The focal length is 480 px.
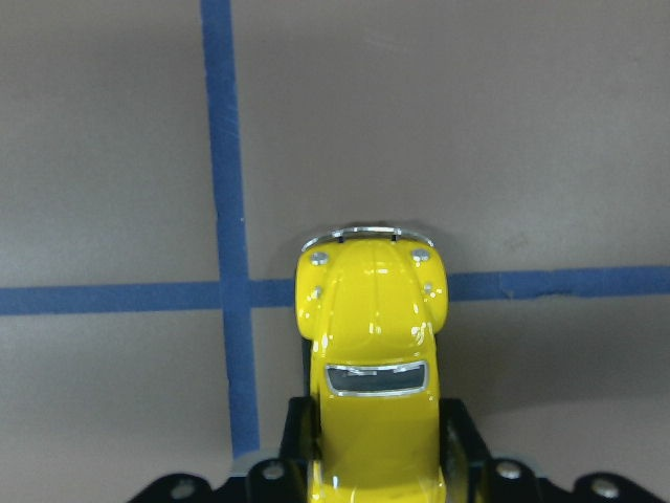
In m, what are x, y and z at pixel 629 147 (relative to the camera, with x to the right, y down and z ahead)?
(0.100, -0.036, 0.167)

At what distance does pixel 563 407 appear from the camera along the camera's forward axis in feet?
0.585

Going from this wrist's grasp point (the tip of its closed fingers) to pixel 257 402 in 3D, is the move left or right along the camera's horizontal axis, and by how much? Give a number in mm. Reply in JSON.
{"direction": "left", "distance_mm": 42}

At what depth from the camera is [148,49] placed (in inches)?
6.39

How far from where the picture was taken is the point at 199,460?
0.180m

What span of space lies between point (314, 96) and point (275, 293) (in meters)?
0.069

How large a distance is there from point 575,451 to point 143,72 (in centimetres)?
20.5

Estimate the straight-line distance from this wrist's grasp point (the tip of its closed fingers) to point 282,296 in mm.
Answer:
55

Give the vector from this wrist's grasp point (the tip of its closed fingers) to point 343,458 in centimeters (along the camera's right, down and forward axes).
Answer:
(-1.1, 0.1, -2.2)

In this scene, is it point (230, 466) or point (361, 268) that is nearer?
point (361, 268)

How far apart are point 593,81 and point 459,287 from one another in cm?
8.4

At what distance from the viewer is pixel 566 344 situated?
0.175 metres

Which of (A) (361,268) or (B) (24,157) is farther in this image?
(B) (24,157)

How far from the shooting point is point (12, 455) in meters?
0.180

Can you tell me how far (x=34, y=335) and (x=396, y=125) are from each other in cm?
14.9

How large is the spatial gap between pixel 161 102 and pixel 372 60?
0.238 ft

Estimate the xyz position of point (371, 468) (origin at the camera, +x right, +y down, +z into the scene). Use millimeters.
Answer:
(9, 62, 138)

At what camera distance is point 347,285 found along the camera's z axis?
0.144 metres

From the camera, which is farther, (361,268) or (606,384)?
(606,384)

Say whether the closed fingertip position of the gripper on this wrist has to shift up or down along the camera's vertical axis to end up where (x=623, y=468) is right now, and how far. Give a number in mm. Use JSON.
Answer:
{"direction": "down", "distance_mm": 24}

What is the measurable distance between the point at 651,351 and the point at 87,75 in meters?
0.221

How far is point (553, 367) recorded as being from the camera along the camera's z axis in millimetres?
176

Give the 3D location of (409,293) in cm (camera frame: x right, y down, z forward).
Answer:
(2.1, 1.3, 14.3)

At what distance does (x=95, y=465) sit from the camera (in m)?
0.180

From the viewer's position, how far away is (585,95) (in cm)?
16.5
